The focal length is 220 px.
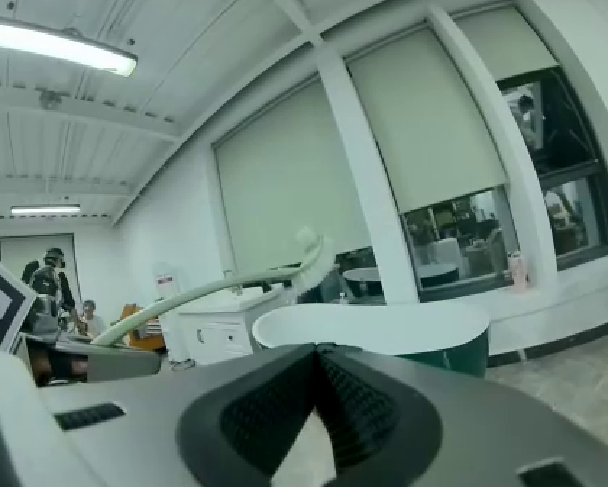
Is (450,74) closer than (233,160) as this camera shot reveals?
Yes

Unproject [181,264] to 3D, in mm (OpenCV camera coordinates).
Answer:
(-1581, 277, 2640)

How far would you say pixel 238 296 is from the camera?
1.947 m

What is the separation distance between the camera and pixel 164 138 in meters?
2.161

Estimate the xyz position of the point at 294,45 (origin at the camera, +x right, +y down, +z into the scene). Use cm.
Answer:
(-9.3, -161.3, 141.6)

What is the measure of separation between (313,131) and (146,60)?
1598 millimetres

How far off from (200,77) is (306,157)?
134.0 cm

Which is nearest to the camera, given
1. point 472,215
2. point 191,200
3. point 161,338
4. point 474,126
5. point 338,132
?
point 474,126

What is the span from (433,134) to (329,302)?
168.5 cm

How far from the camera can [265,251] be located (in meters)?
2.083

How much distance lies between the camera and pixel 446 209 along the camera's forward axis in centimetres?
144.4

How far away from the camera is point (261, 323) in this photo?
127.8 cm

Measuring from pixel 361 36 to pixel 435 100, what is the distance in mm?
806

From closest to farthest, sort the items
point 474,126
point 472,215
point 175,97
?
point 474,126 → point 472,215 → point 175,97

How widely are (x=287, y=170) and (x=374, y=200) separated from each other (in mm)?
872

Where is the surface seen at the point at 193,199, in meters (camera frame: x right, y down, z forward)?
(-1.312, -0.515, 2.419)

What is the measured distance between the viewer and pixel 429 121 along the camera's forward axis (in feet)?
4.159

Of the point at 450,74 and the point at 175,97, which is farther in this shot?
the point at 175,97

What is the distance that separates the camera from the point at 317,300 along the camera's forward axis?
2058 millimetres

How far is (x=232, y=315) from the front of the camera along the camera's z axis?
1460 mm

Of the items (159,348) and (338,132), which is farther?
(159,348)

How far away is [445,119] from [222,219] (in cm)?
224.0

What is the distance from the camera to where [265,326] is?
1.297m
